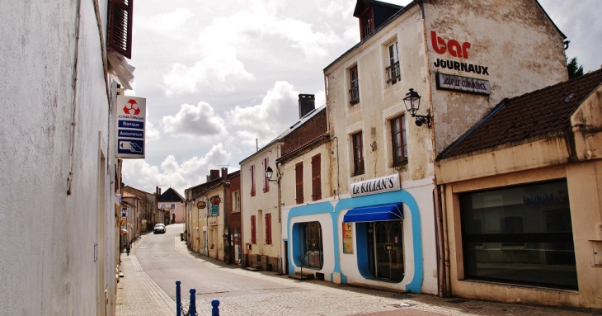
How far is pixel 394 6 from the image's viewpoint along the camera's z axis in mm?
18109

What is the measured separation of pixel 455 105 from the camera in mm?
13750

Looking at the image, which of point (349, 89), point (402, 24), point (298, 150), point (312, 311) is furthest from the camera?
point (298, 150)

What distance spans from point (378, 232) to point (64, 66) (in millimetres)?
14443

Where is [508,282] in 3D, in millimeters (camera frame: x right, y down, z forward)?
(4833, 2901, 11180)

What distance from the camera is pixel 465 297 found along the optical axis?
476 inches

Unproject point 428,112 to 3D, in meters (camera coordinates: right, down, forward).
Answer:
(3.57, -1.27, 13.44)

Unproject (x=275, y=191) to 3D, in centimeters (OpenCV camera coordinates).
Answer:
(-135, 177, 2577)

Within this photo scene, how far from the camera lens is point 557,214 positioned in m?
10.1

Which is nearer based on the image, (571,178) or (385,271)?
(571,178)

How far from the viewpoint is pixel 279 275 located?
23.4m

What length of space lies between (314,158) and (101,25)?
50.7 ft

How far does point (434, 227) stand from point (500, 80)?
16.9 feet

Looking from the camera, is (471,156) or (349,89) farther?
(349,89)

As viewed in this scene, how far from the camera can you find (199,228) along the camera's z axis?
156 ft

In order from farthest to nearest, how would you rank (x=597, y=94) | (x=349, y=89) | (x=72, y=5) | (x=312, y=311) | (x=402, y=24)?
(x=349, y=89)
(x=402, y=24)
(x=312, y=311)
(x=597, y=94)
(x=72, y=5)

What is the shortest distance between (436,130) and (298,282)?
9.44 meters

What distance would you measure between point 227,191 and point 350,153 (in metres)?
20.4

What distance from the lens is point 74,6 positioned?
3143 mm

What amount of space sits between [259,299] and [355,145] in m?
6.63

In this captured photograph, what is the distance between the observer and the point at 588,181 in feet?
30.2

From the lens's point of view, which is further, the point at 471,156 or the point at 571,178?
the point at 471,156

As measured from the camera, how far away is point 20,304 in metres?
1.79
